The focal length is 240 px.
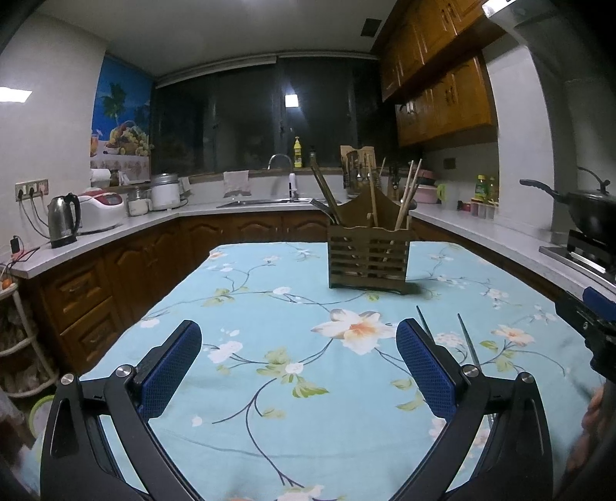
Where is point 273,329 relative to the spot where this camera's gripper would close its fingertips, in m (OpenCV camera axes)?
(-0.032, 0.068, 0.178)

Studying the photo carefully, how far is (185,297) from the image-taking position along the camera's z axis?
1.292 ft

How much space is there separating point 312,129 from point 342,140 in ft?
0.924

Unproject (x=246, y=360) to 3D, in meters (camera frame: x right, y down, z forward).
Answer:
(-0.057, 0.122, 0.246)

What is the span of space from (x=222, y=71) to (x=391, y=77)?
1595mm

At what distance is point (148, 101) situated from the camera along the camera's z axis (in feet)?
5.594

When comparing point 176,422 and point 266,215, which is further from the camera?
point 266,215

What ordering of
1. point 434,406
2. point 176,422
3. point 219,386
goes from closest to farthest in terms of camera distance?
point 434,406 → point 176,422 → point 219,386

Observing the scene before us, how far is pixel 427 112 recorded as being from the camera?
47.60 inches

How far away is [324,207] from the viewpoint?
403 mm

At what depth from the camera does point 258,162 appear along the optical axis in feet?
6.549

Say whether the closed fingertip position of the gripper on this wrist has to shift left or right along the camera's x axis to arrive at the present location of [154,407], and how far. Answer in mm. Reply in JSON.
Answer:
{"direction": "left", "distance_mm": 50}

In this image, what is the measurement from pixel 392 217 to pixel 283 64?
2191mm

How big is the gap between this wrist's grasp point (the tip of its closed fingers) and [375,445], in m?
0.134

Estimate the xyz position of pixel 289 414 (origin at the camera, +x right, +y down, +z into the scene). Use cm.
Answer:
(-0.7, 14.3, 17.5)

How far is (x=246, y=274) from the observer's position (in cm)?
50.3

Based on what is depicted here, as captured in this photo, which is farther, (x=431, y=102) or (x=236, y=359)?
(x=431, y=102)

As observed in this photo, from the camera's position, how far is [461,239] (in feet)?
2.287

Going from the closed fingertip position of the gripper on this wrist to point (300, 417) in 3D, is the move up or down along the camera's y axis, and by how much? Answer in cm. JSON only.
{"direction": "down", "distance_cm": 10.9}

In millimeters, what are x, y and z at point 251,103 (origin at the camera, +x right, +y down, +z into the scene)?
(-426, -1389, 1873)

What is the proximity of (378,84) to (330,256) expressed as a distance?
2.192 meters

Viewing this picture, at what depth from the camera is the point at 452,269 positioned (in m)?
0.472

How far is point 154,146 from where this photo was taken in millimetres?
1960

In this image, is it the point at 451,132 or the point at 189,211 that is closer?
the point at 451,132

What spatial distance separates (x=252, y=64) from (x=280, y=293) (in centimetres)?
230.3

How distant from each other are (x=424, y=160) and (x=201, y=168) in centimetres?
210.3

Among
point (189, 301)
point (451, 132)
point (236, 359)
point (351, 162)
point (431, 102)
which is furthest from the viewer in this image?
point (351, 162)
